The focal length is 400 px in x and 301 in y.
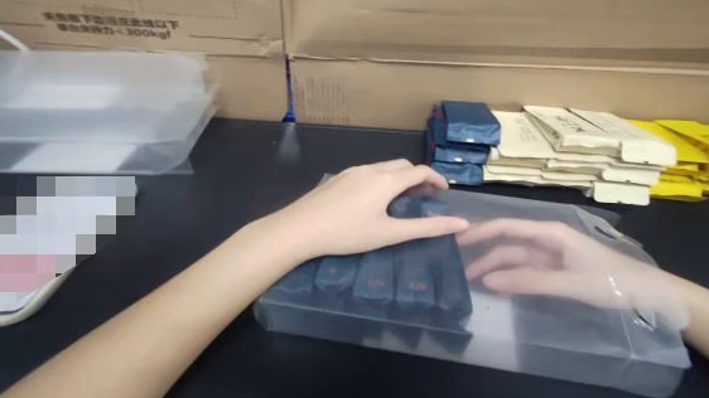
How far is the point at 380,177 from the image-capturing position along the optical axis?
28.8 cm

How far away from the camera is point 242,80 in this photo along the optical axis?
1.517 feet

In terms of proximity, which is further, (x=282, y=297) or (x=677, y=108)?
(x=677, y=108)

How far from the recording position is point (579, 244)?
290 mm

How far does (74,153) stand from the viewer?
1.400 feet

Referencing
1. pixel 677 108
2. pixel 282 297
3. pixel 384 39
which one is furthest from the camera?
pixel 677 108

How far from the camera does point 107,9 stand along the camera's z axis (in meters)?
0.39

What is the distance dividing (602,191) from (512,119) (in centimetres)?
13.7

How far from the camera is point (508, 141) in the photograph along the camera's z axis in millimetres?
406

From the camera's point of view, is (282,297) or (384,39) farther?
(384,39)

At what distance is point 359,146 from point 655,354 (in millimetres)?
372

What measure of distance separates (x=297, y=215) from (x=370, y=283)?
0.238 feet

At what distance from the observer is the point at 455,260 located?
0.29 metres

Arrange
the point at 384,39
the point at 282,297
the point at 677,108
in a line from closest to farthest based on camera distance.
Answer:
the point at 282,297, the point at 384,39, the point at 677,108

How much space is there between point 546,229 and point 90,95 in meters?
0.48

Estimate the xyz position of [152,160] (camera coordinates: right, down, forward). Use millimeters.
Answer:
(-204, -54, 417)

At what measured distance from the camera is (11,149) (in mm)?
432

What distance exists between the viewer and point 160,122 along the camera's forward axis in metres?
0.41

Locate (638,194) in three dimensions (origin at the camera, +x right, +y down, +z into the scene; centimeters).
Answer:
(29.0, -0.6, 40.0)

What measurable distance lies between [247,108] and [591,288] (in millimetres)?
434

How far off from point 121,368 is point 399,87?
15.54 inches

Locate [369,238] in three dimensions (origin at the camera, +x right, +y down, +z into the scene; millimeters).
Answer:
(11, 32, 281)
